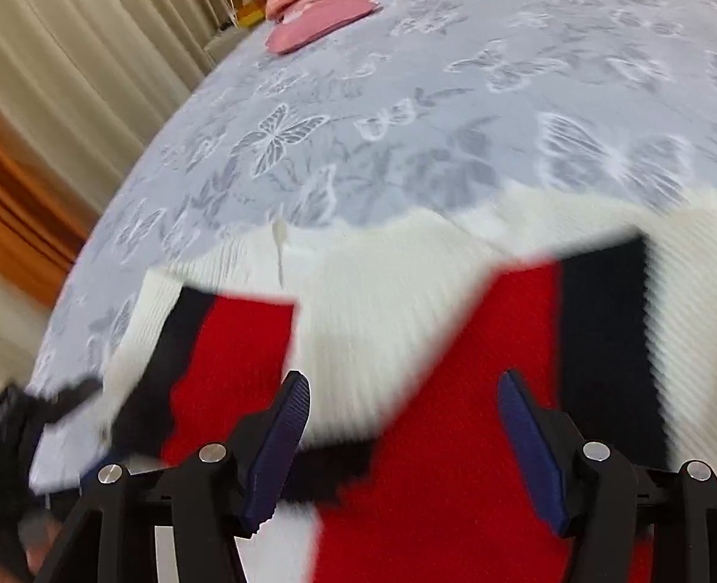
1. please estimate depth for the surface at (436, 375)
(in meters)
0.188 m
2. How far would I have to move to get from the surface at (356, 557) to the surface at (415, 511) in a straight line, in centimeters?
4.1 cm
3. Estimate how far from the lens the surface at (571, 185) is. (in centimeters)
22.2 cm
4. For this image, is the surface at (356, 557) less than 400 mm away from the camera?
Yep
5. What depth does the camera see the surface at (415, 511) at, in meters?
0.157 m
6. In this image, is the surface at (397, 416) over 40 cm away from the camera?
Nope
